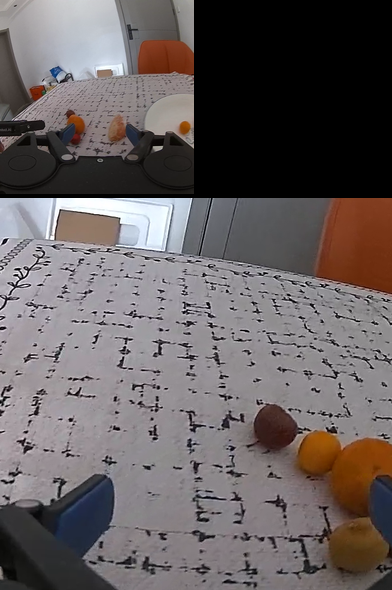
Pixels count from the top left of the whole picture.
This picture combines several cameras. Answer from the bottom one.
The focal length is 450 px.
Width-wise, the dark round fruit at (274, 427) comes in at 1.0 inches.
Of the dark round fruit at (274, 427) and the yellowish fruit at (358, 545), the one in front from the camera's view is the yellowish fruit.
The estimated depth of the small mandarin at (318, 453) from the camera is 9.3 inches.
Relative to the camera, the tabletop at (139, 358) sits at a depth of 11.6 inches.
